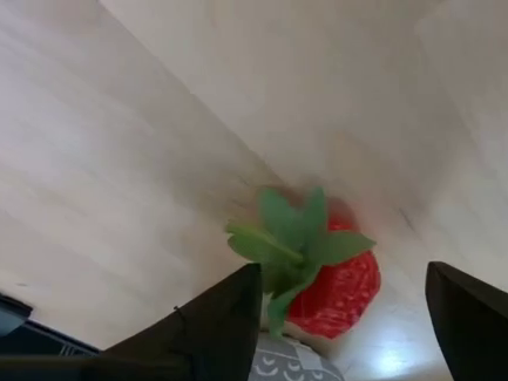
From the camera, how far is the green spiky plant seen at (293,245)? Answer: 11.4 cm
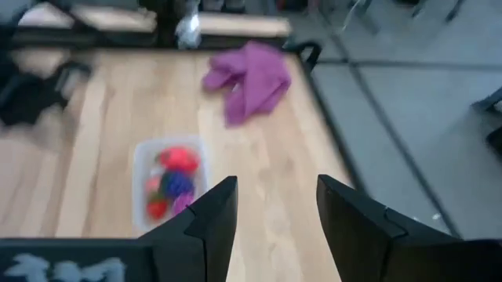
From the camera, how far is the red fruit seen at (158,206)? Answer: 41.2 cm
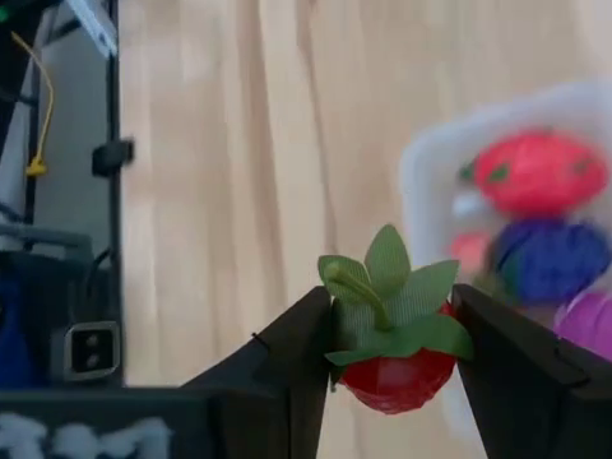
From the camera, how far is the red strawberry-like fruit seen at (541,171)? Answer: 21.4 cm
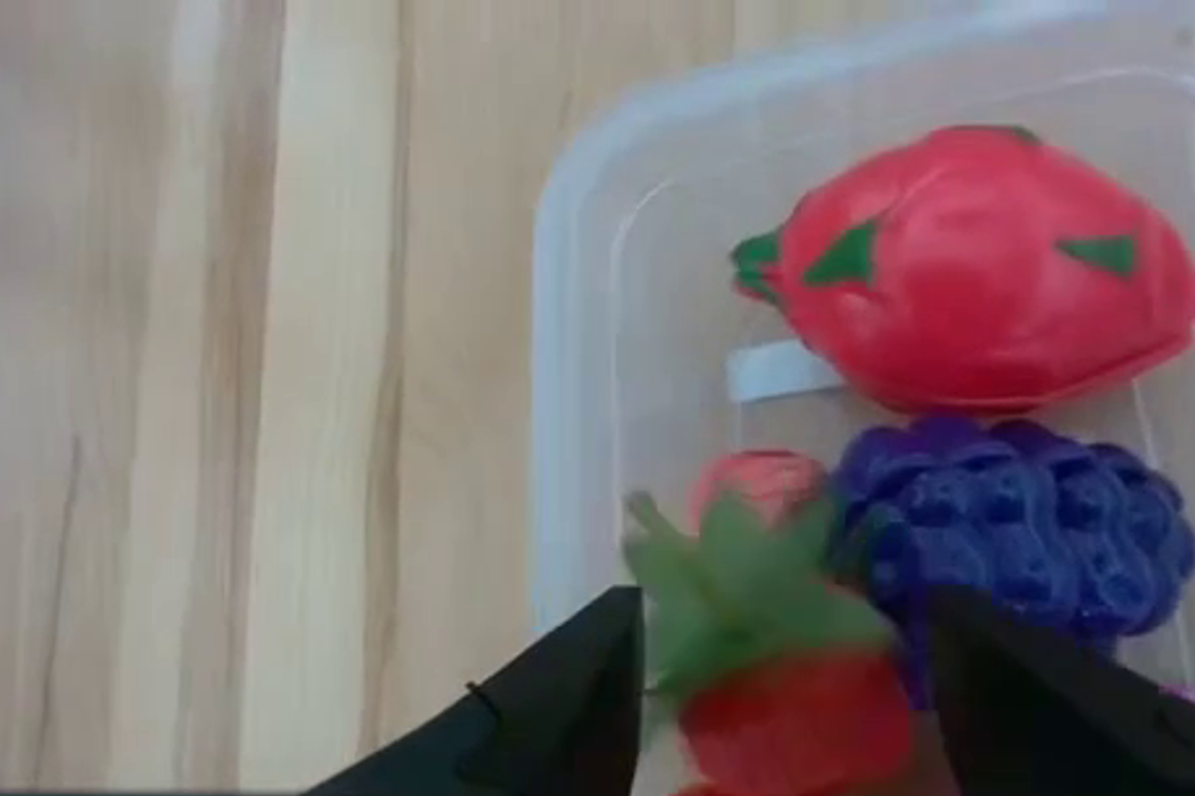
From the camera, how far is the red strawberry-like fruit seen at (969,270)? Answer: 12.9 cm
